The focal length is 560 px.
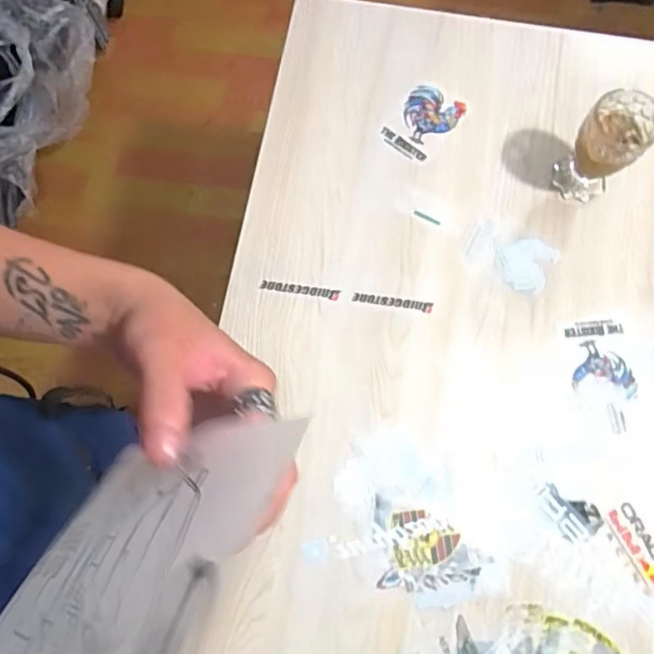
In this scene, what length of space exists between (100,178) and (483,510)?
1395mm

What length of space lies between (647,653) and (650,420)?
241 millimetres

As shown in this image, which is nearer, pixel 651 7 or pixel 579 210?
pixel 579 210

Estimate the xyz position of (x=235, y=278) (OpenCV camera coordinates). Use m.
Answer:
(-0.111, -0.059, 0.681)

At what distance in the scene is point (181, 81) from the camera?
1625 millimetres

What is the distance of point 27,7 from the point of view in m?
1.244

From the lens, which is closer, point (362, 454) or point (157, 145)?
point (362, 454)

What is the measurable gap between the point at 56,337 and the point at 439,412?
0.438 metres

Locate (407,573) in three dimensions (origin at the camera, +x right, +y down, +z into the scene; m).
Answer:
(0.087, 0.264, 0.601)

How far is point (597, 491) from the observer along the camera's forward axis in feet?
2.028

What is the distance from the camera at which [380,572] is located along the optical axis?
0.601m

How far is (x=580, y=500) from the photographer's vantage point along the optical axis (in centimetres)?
61.8

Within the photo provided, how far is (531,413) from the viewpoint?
0.644 m

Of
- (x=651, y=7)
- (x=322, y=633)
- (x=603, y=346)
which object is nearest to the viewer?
(x=322, y=633)

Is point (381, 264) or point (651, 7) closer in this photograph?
point (381, 264)

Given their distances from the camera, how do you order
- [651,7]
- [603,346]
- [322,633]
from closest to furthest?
1. [322,633]
2. [603,346]
3. [651,7]

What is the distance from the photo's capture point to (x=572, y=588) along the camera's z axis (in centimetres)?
59.5

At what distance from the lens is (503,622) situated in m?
0.591

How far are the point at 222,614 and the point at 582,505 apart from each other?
407 mm

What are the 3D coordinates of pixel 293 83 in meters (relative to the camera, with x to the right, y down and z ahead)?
(-0.044, -0.320, 0.733)

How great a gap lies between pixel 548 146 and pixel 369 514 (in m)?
0.505

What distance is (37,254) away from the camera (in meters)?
0.325

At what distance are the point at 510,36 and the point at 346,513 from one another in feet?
2.126
